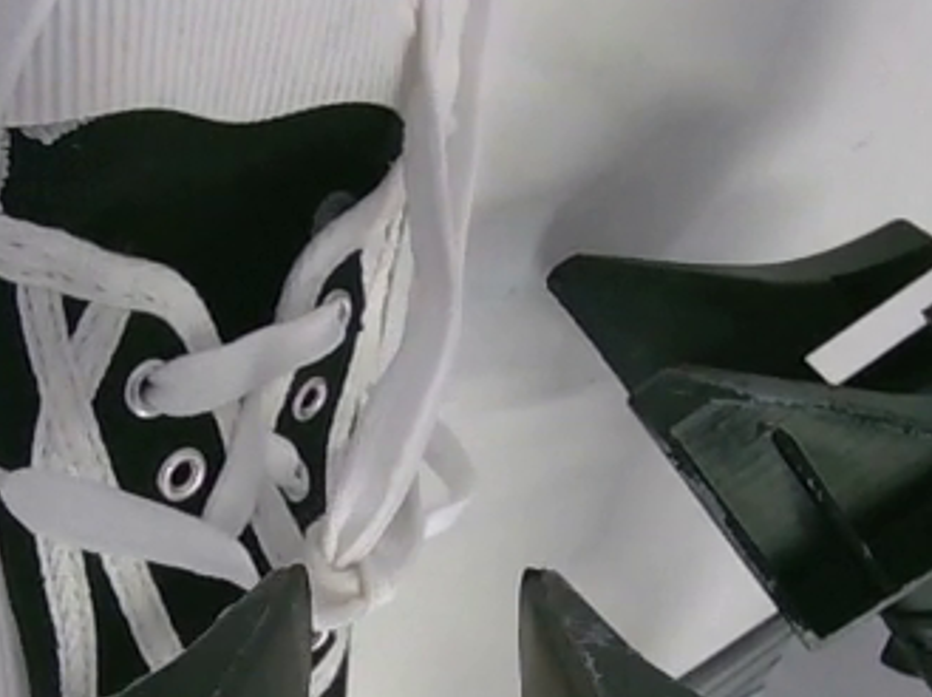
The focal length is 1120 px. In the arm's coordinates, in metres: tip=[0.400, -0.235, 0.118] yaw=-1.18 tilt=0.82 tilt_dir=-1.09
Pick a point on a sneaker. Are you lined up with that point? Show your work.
Sneaker: at (168, 89)
Where the gripper would land, going straight down: (201, 428)
Error right in the image ≈ 0.013 m, ignoring height (the point only appears left of the landing spot because of the viewpoint)
Error up in the image ≈ 0.047 m
Image right, in the arm's axes = (cos(yaw), sin(yaw)) = (cos(-1.18), sin(-1.18)) = (0.381, -0.925)
Image up, in the arm's axes = (-sin(yaw), cos(yaw)) = (0.925, 0.381)
Move = error right × image right + error up × image up = 0.013 × (0.381, -0.925) + 0.047 × (0.925, 0.381) = (0.048, 0.006) m
Target = tip + move = (0.400, -0.235) + (0.048, 0.006) = (0.448, -0.229) m
Distance to move = √(0.048² + 0.006²) = 0.048 m
Lined up (within 0.02 m)? 0.048 ≥ 0.02, so no
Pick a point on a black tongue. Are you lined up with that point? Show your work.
Black tongue: at (219, 202)
Where the gripper would land, going straight down: (201, 428)
Error right in the image ≈ 0.017 m
Error up in the image ≈ 0.026 m
Image right, in the arm's axes = (cos(yaw), sin(yaw)) = (cos(-1.18), sin(-1.18)) = (0.381, -0.925)
Image up, in the arm's axes = (-sin(yaw), cos(yaw)) = (0.925, 0.381)
Move = error right × image right + error up × image up = 0.017 × (0.381, -0.925) + 0.026 × (0.925, 0.381) = (0.031, -0.006) m
Target = tip + move = (0.400, -0.235) + (0.031, -0.006) = (0.431, -0.241) m
Distance to move = √(0.031² + (-0.006)²) = 0.032 m
Lined up (within 0.02 m)? 0.032 ≥ 0.02, so no
